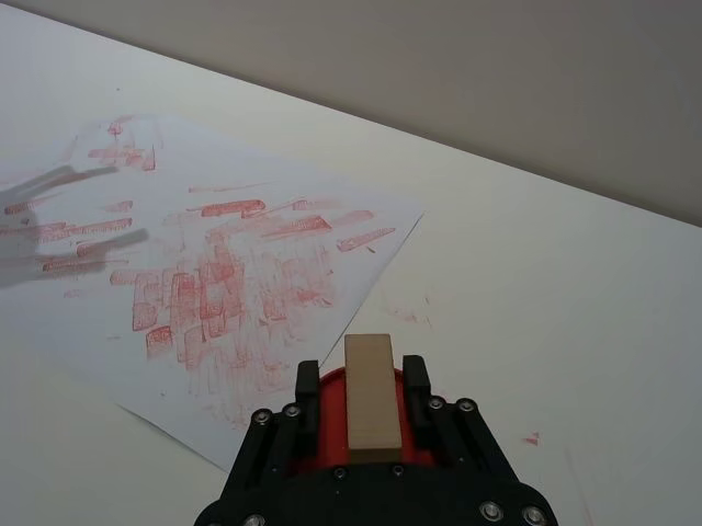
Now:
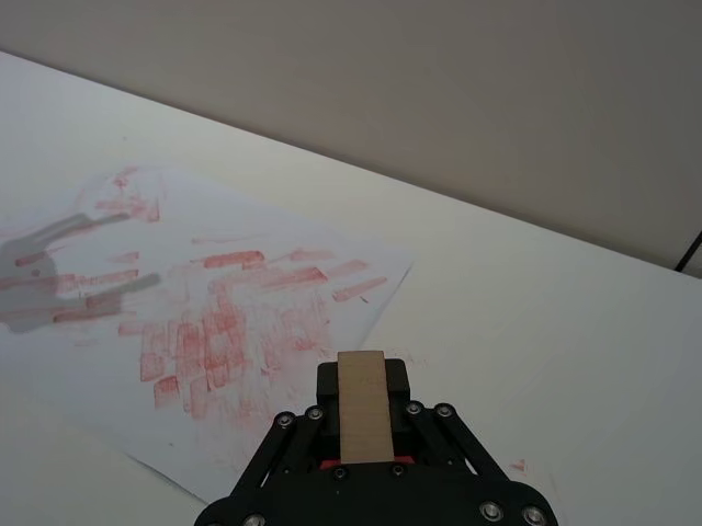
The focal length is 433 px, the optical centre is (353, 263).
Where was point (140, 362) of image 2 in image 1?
[133, 311]
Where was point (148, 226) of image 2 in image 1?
[143, 175]
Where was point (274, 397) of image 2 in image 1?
[273, 347]
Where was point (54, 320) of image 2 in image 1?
[44, 269]
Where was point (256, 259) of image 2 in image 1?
[256, 208]
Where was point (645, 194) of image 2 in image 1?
[677, 140]
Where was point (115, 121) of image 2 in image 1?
[110, 70]
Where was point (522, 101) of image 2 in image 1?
[545, 37]
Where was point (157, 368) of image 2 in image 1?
[150, 318]
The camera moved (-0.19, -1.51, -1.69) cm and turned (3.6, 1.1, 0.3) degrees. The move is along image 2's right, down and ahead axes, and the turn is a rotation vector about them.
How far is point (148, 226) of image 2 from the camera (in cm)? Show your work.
Same point in image 1: (143, 175)
Lens distortion: small
Corrected for the turn = (143, 175) rotated by (-3.6, -1.1, -0.3) degrees = (135, 203)
Disparity in y = 203 - 226 = -23 px
Pixels from centre = 203 - 263 = -60 px
Depth = (focal length · move down - pixels from centre · move ahead) / disparity = (433 · (-1.51) - (-60) · (-1.69)) / (-23) = (-653.83 - 101.4) / (-23) = -755.23 / (-23) = 32.8 cm
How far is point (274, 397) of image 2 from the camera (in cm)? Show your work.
Same point in image 1: (273, 347)
Lens distortion: small
Corrected for the turn = (273, 347) rotated by (-3.6, -1.1, -0.3) degrees = (264, 376)
Disparity in y = 376 - 397 = -21 px
Pixels from centre = 376 - 263 = 113 px
Depth = (focal length · move down - pixels from centre · move ahead) / disparity = (433 · (-1.51) - 113 · (-1.69)) / (-21) = (-653.83 - (-190.97)) / (-21) = -462.86 / (-21) = 22.0 cm
